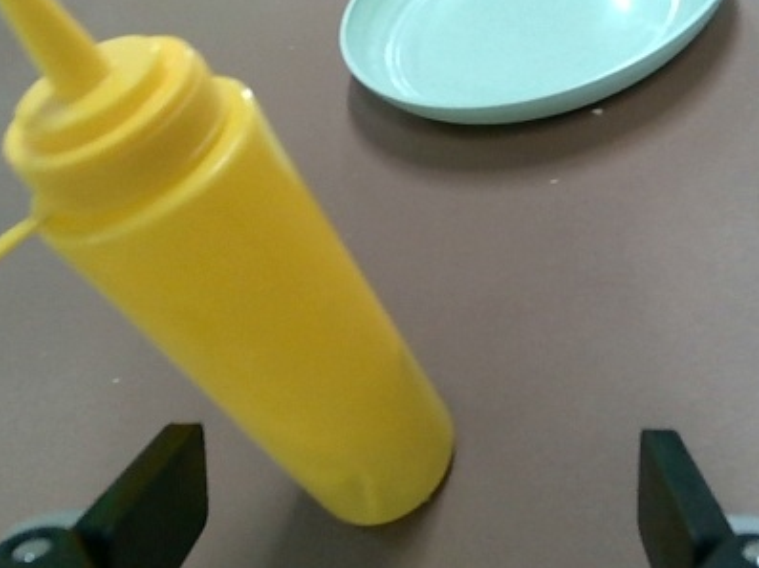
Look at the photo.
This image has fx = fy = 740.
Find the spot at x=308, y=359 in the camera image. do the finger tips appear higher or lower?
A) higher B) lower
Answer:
B)
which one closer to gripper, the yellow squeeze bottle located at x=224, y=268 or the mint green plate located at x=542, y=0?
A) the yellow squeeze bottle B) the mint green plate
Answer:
A)
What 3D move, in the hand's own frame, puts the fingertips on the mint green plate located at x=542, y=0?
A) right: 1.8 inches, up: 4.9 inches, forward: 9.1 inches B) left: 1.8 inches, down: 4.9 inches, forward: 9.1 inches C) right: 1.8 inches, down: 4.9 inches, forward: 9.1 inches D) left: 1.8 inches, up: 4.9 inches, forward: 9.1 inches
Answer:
A)
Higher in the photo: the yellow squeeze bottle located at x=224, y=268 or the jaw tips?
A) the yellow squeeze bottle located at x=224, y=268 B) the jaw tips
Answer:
A)
